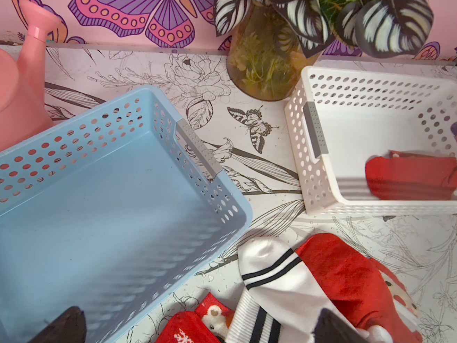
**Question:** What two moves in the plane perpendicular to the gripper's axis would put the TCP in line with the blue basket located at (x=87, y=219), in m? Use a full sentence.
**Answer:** The sideways and vertical offset from the gripper's axis to the blue basket located at (x=87, y=219) is 0.149 meters to the left and 0.087 meters down.

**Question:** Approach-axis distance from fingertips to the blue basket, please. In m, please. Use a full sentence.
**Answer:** Counting only the direction the gripper points, the blue basket is ahead of the jaw tips by 0.198 meters.

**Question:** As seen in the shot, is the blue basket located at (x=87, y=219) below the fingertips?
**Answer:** No.

